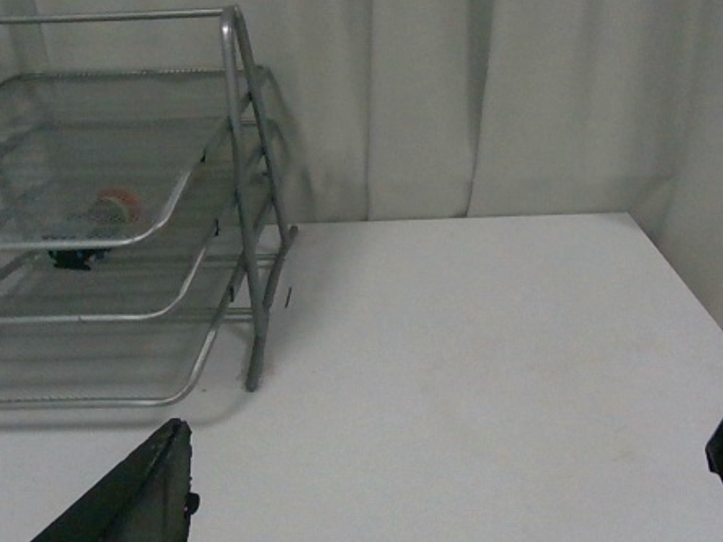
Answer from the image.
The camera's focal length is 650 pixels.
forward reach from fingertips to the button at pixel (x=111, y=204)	343 millimeters
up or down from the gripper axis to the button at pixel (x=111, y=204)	down
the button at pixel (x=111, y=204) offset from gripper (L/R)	left by 196 millimeters
